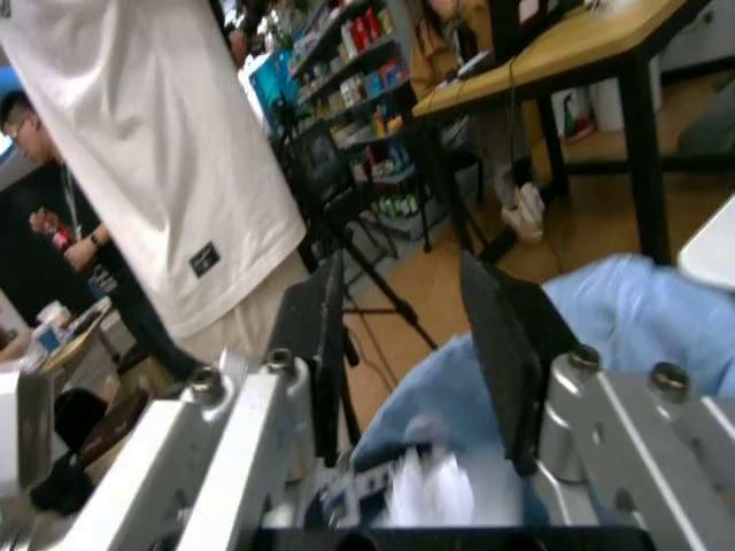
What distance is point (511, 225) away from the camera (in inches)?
75.38

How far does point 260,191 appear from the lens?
63.9 cm

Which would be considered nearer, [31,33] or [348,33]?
[31,33]

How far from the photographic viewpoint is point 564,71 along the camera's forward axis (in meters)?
1.011

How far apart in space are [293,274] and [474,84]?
1.004 meters

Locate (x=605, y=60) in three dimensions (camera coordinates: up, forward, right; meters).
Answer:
(0.397, 0.906, 0.592)

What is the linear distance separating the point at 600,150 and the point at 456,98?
4.294 feet

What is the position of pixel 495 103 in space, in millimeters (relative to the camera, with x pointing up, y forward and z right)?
(446, 1282, 451)

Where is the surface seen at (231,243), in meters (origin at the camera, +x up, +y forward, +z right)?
(0.041, 0.633, -0.229)

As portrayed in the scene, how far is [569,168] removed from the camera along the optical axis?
213.3 centimetres

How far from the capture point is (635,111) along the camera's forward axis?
2.981 ft

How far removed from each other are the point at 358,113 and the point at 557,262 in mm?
1903

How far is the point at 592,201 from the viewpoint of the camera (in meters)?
1.886

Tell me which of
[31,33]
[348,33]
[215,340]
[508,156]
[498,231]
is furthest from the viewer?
[348,33]

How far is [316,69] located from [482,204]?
1.874m

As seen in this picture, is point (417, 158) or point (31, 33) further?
point (417, 158)

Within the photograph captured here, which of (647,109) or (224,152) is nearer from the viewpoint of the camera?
(224,152)

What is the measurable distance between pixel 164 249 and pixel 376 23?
2.222 metres

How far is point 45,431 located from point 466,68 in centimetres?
175.4

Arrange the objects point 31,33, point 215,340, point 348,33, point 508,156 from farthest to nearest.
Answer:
point 348,33 > point 508,156 > point 215,340 > point 31,33

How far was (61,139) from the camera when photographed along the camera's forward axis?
0.580m

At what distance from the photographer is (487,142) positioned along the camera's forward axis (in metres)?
1.790

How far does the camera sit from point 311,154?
3247 mm
